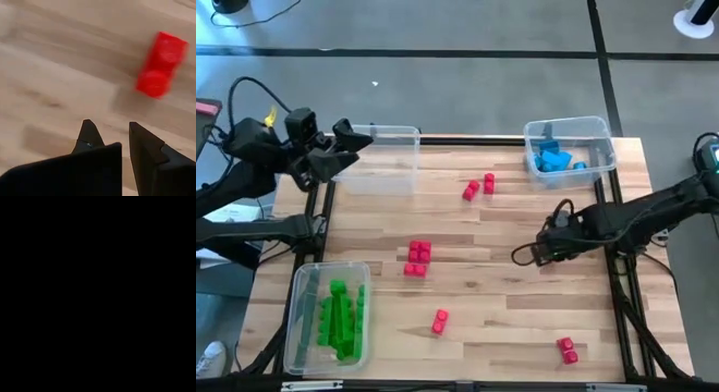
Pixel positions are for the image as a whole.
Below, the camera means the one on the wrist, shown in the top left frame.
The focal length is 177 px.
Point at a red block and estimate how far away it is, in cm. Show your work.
Location: (162, 64)
Edge pixels: (148, 95), (174, 36)
Apparent size = √((174 − 148)² + (95 − 36)²) = 64 px
Real size ≈ 6.0 cm
Distance from the camera = focal length × real size / apparent size = 177 × 6.0 / 64 = 16.6 cm
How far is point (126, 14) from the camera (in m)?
0.184
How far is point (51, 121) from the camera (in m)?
0.228
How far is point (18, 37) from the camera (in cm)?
20.4
